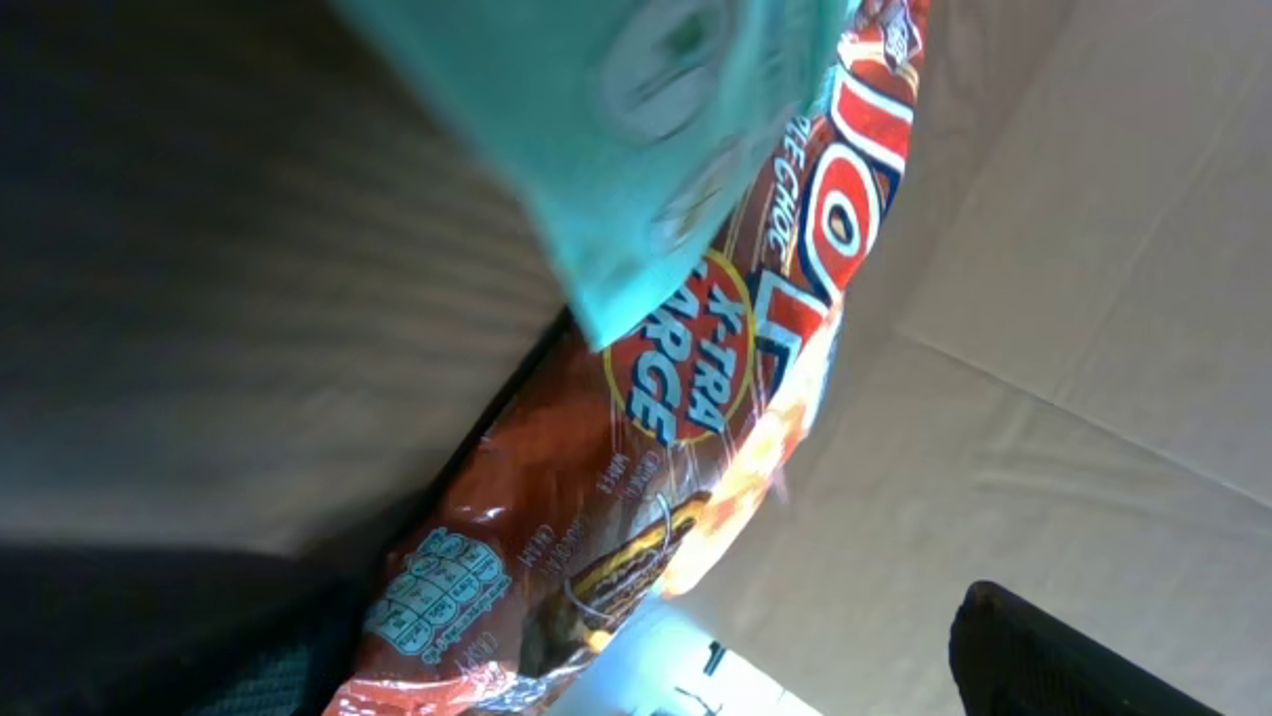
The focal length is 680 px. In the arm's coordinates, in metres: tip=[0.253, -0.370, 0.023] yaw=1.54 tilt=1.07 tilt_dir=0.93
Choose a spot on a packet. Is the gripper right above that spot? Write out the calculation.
Packet: at (605, 492)
Spot straight below the gripper: (609, 592)
Gap right in the picture ≈ 0.011 m
Gap up in the picture ≈ 0.005 m
Picture right, in the arm's axes = (cos(yaw), sin(yaw)) = (cos(1.54), sin(1.54)) = (0.031, 1.000)
Picture up, in the arm's axes = (-sin(yaw), cos(yaw)) = (-1.000, 0.031)
Move = gap right × picture right + gap up × picture up = 0.011 × (0.031, 1.000) + 0.005 × (-1.000, 0.031) = (-0.005, 0.011) m
Target = tip + move = (0.253, -0.370) + (-0.005, 0.011) = (0.248, -0.359) m
Distance to move = √((-0.005)² + 0.011²) = 0.012 m
Lined up (within 0.02 m)? 0.012 < 0.02, so yes
